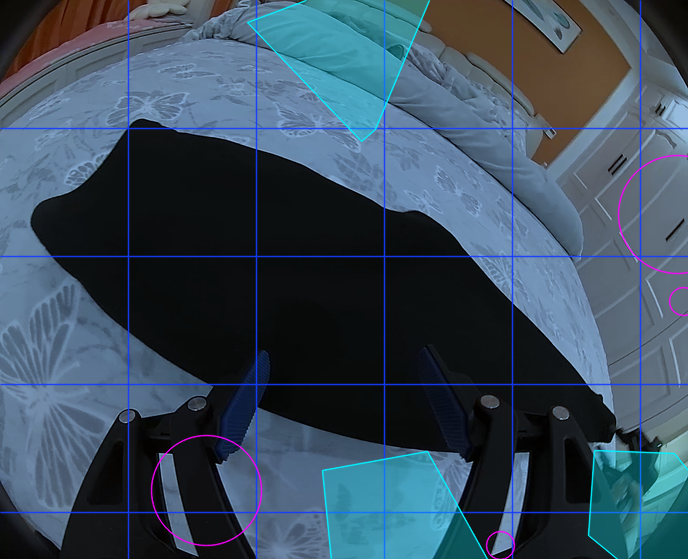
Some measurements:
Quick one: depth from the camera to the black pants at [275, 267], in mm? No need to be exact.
183
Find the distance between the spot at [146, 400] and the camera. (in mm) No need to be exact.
110
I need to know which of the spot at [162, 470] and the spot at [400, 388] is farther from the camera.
spot at [400, 388]
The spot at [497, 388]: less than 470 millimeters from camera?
Yes
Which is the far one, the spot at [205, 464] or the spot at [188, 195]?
spot at [188, 195]
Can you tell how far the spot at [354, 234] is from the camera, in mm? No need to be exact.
225
